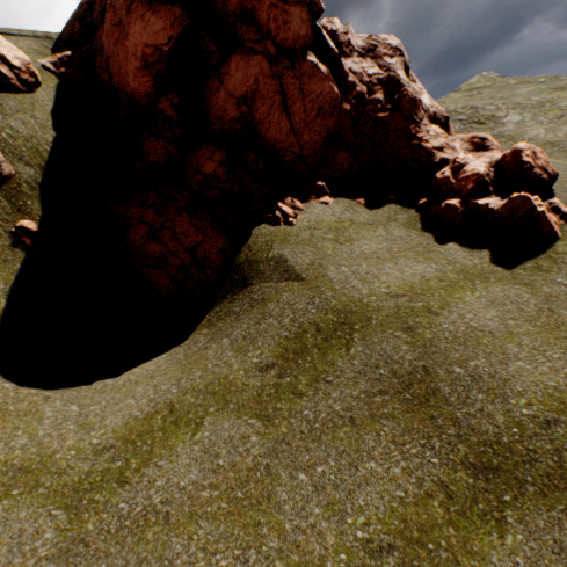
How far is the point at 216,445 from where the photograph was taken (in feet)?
18.2

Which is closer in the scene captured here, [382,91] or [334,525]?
[334,525]

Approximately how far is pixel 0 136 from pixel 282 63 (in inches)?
292

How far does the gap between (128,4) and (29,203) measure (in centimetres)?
592

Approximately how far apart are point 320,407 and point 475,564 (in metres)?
2.77

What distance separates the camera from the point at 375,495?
4885mm

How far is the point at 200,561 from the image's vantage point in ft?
14.3

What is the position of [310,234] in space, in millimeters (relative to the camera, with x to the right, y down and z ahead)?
(669, -1187, 9547)

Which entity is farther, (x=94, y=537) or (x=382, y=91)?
(x=382, y=91)

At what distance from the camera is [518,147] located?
9756mm

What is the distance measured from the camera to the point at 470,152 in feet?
38.7

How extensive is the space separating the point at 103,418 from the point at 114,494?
1.58m

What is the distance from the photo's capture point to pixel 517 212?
348 inches

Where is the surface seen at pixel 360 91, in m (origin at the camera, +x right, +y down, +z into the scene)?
(2.35, -5.86, 12.06)

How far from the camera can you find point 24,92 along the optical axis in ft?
35.2

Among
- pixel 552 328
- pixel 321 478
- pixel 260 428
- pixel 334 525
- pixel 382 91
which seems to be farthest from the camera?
pixel 382 91

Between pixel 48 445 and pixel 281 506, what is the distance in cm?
396

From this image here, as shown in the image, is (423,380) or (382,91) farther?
(382,91)

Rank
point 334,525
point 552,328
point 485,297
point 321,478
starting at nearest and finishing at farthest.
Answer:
point 334,525
point 321,478
point 552,328
point 485,297

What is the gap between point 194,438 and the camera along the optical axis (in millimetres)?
5705

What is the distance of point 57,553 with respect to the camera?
4488 millimetres

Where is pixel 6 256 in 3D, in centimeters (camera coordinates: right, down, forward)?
(-621, -56, 831)

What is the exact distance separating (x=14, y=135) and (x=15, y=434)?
769 cm
